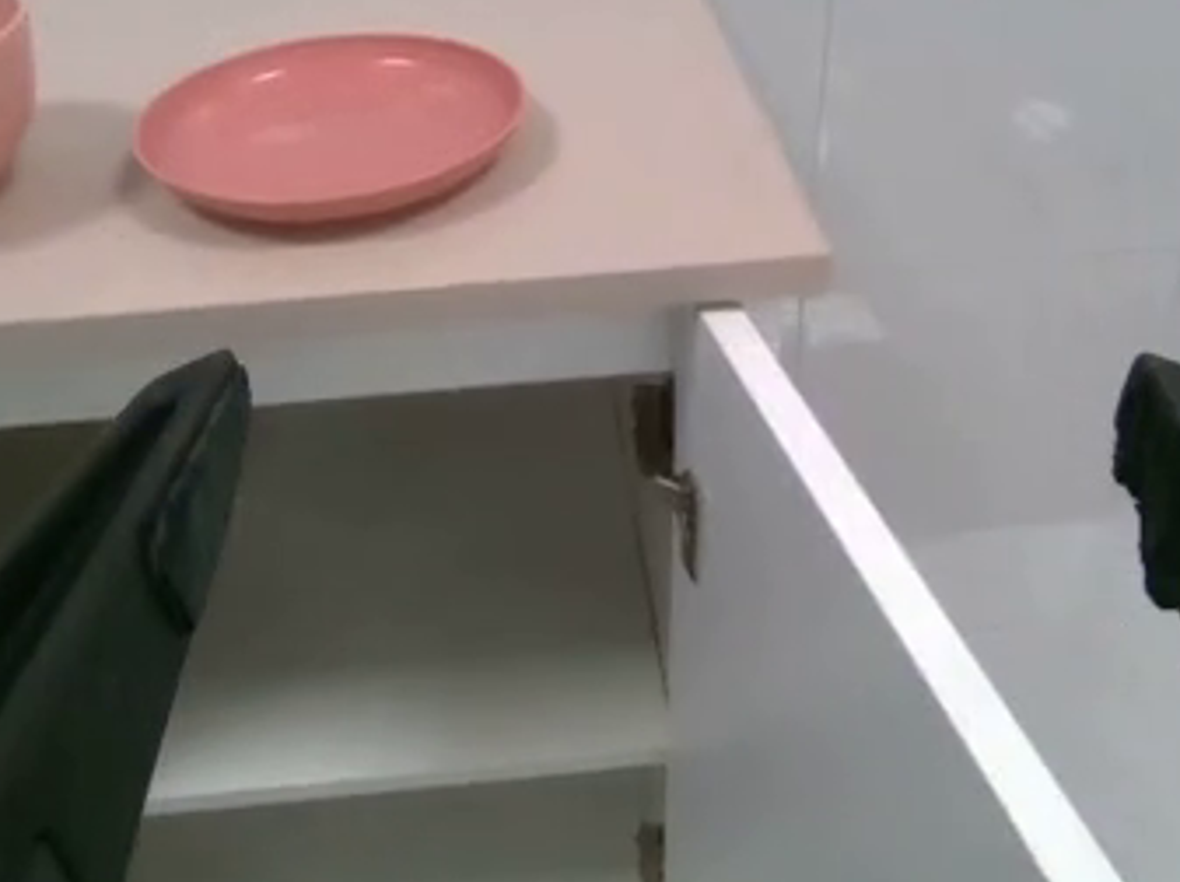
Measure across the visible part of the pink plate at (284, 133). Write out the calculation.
True size ≈ 16.5 cm
Opposite edges: (138, 150), (521, 108)
Size in pixels = √((521 − 138)² + (150 − 108)²) = 385 px
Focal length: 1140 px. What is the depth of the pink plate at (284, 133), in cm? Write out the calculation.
Depth = focal length × true size / size in pixels = 1140 × 16.5 / 385 = 48.9 cm
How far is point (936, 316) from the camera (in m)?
1.23
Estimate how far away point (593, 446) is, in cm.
87.1
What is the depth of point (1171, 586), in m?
0.11
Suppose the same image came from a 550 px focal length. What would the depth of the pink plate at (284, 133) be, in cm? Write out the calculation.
Depth = focal length × true size / size in pixels = 550 × 16.5 / 385 = 23.6 cm
